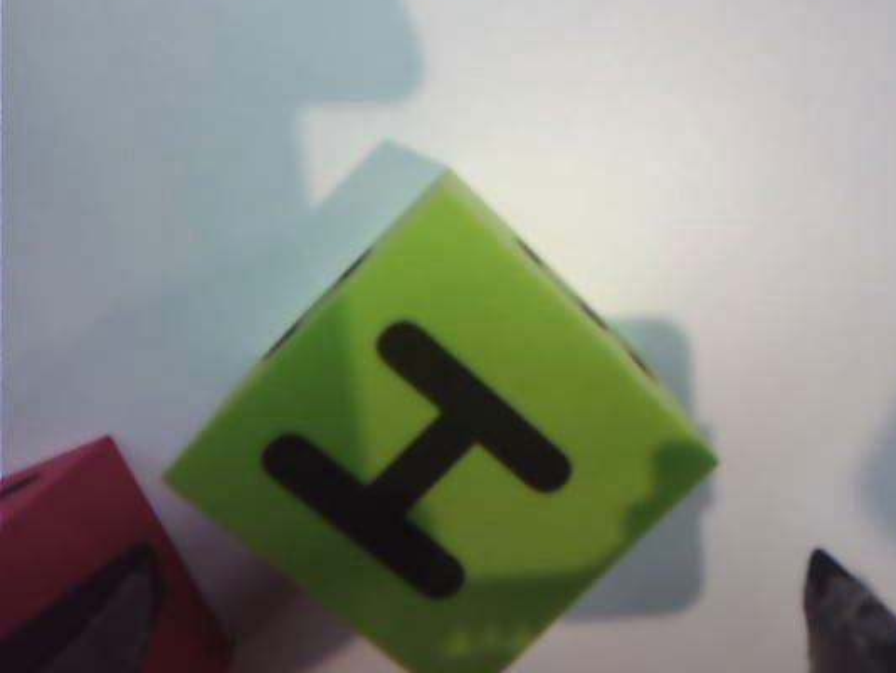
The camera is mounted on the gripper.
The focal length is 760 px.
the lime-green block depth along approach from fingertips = 10 millimeters
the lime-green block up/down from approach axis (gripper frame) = 12 millimeters up
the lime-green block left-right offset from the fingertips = 4 millimeters left
